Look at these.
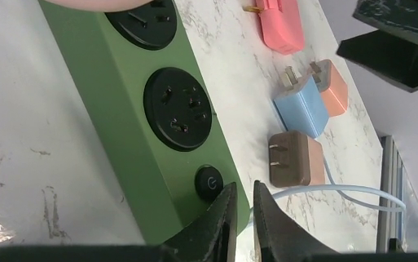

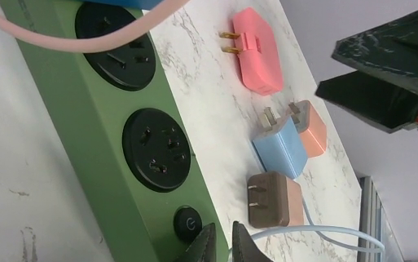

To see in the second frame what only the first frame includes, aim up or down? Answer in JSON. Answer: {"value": "down"}
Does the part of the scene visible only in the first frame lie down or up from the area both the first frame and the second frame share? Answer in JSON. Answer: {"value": "down"}
